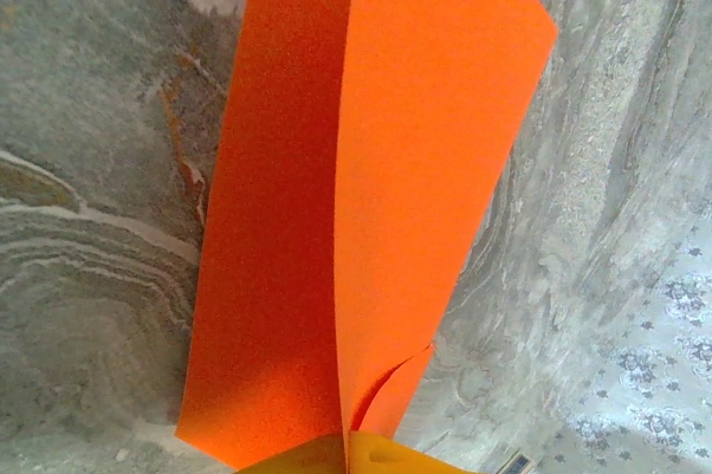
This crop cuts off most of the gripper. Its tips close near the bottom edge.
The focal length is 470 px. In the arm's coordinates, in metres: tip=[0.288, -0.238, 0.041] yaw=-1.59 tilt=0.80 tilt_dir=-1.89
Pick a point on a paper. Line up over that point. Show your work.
Paper: pixel (357, 213)
Where the gripper would land: (315, 430)
Offset right in the picture: about 0.022 m
Offset up in the picture: about 0.039 m
Picture right, in the arm's axes = (cos(yaw), sin(yaw)) = (cos(-1.59), sin(-1.59)) = (-0.019, -1.000)
Picture up, in the arm's axes = (-sin(yaw), cos(yaw)) = (1.000, -0.019)
Move = offset right * picture right + offset up * picture up = 0.022 * (-0.019, -1.000) + 0.039 * (1.000, -0.019) = (0.039, -0.023) m
New position = tip + move = (0.288, -0.238) + (0.039, -0.023) = (0.327, -0.261) m
Length of the move = sqrt(0.039^2 + (-0.023)^2) = 0.045 m
Lined up before the move (within 0.02 m)? 0.045 >= 0.02, so no
